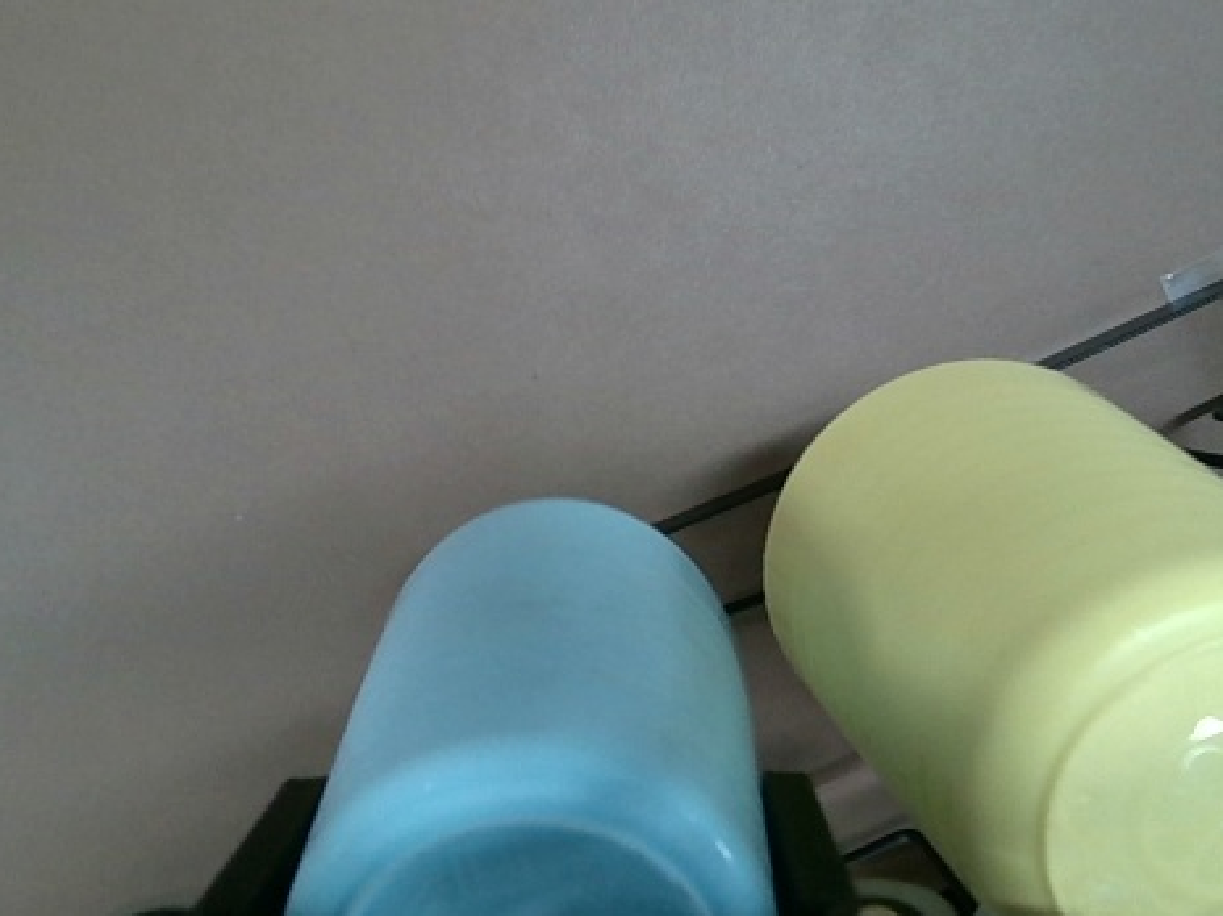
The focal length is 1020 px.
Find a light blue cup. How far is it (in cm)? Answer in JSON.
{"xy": [532, 875], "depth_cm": 11.2}
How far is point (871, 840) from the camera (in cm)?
27.9
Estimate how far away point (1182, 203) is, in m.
0.261
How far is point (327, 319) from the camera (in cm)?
26.5
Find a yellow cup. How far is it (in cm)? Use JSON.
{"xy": [1163, 730], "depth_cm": 10.8}
